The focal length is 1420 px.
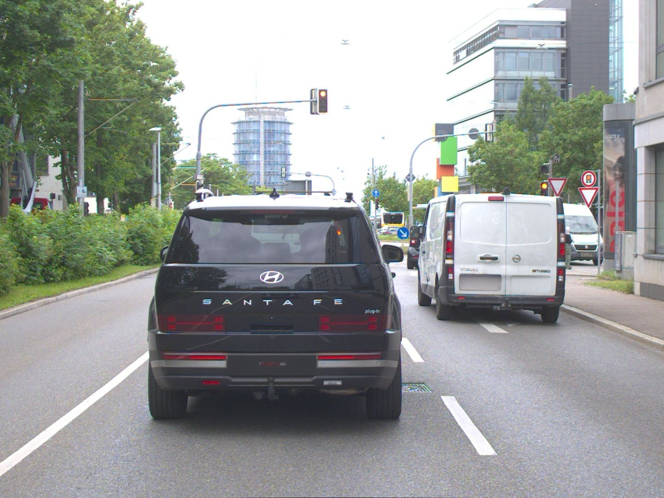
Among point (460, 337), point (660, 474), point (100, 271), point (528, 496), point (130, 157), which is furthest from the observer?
point (130, 157)

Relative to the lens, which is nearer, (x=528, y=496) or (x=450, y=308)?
(x=528, y=496)

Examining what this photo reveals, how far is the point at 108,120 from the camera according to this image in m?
69.3

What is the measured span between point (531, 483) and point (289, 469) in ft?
5.03

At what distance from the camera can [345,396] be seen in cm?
961

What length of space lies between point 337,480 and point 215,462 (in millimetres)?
930

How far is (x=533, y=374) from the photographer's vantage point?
14525mm

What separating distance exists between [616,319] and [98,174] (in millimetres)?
57281

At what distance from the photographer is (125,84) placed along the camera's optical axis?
68.4 meters

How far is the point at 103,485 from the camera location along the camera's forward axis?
8397 mm

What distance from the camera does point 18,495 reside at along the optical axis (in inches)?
315

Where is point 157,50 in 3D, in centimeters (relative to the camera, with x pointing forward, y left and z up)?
(7636, 935, 1057)

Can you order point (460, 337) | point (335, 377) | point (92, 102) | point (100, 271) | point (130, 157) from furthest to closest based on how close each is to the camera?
point (130, 157)
point (92, 102)
point (100, 271)
point (460, 337)
point (335, 377)

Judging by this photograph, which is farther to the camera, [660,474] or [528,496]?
[660,474]

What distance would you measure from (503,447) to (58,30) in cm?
3755

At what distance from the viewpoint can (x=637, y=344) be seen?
1836cm

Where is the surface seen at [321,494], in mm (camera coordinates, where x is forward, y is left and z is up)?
(8048, 61, -1378)

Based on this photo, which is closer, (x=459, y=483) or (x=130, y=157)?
(x=459, y=483)

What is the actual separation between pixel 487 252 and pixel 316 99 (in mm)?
33834

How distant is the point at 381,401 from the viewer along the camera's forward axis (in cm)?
1024

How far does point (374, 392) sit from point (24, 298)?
16.6m

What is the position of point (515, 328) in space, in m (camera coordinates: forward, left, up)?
(20.64, -2.66, -1.14)

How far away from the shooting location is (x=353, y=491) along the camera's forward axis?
325 inches
